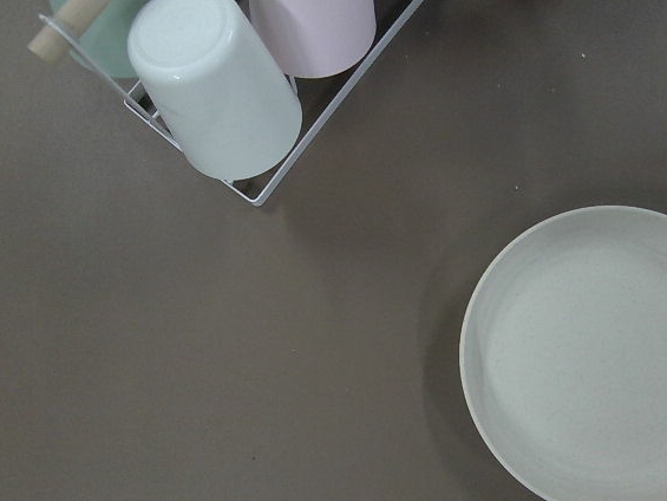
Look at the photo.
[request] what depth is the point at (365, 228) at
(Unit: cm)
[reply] Its depth is about 40.2 centimetres.
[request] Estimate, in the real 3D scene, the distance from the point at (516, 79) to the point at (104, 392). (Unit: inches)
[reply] Estimated: 15.0 inches.
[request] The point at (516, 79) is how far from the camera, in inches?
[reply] About 16.1 inches.
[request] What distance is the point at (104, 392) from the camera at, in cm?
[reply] It's roughly 40.4 centimetres from the lens.
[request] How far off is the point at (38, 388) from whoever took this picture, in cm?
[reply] Close to 41.0 centimetres.
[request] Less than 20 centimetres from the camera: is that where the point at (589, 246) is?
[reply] no
